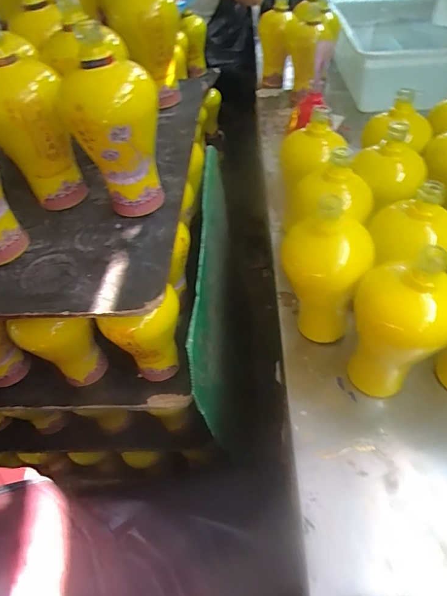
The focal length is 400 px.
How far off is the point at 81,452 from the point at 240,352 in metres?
0.727

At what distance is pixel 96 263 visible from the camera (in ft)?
1.576

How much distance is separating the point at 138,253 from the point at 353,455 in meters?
0.350

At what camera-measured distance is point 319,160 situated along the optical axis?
1.886 feet

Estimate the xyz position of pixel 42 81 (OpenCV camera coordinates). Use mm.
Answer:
(-197, -236, 440)

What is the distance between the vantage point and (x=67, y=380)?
0.611 metres

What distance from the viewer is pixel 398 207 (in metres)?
0.486

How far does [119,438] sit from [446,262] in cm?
68.0

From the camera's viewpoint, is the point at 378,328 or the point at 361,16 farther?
the point at 361,16

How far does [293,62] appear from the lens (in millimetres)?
1038

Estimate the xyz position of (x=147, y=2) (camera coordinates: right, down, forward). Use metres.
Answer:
(-0.111, -0.430, 0.585)

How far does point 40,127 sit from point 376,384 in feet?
1.608

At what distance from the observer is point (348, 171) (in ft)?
1.649

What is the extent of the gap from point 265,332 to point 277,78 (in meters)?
0.797

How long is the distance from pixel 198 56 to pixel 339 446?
126.3cm

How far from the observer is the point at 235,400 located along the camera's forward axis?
4.578ft

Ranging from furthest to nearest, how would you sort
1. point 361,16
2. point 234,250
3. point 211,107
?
point 234,250, point 211,107, point 361,16

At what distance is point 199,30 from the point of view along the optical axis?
1.199m

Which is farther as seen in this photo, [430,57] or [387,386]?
[430,57]

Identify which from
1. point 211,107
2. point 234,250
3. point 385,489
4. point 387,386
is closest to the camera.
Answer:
point 385,489

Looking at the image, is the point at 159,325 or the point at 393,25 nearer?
the point at 159,325

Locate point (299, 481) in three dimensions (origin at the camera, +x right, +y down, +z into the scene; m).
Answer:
(0.085, 0.205, 0.436)

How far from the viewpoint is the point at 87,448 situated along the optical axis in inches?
32.12
